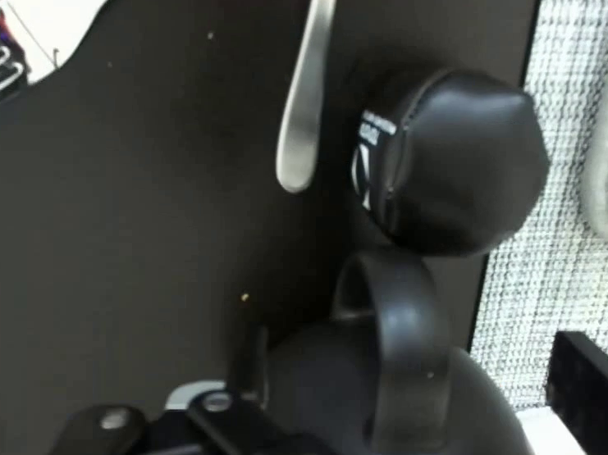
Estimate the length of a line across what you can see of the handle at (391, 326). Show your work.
Physical size ~ 5.7 cm
Opposite edges: (369, 251), (430, 453)
Size in the image = sqrt((430 - 369)**2 + (453 - 251)**2) = 211 px
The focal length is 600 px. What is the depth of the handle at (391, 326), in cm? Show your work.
Depth = focal length * physical size / size in the image = 600 * 5.7 / 211 = 16.2 cm
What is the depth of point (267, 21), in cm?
19.0
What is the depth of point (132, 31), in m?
0.187
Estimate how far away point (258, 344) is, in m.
0.147
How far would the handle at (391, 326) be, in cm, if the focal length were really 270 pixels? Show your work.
Depth = focal length * physical size / size in the image = 270 * 5.7 / 211 = 7.3 cm
